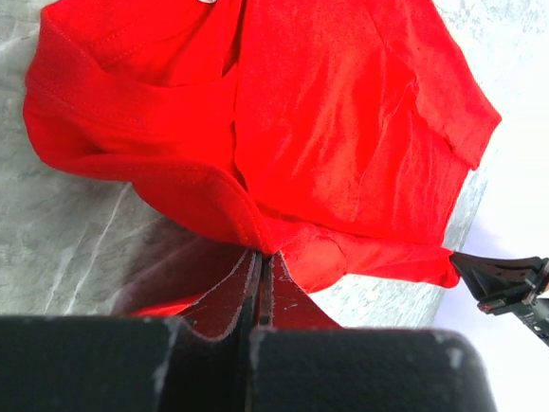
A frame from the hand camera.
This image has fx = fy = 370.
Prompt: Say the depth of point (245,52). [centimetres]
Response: ~21.4 cm

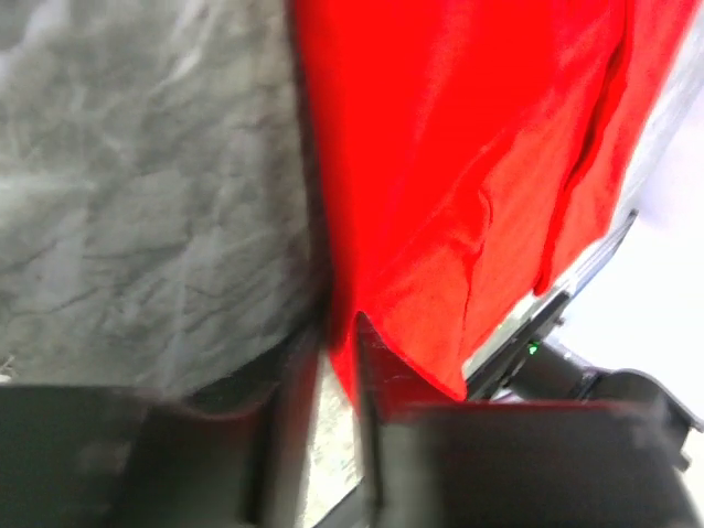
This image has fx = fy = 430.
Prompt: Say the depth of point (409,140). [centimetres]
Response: ~13.1 cm

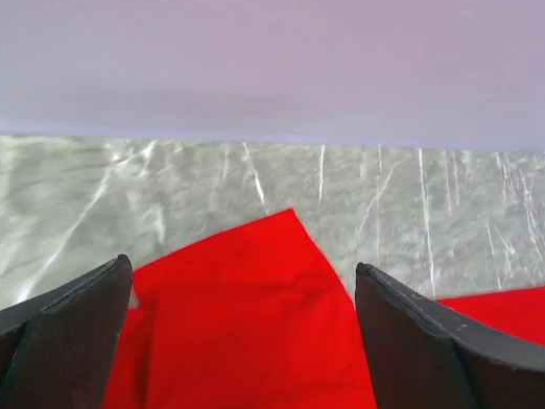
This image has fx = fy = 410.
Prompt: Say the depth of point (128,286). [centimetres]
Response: ~14.5 cm

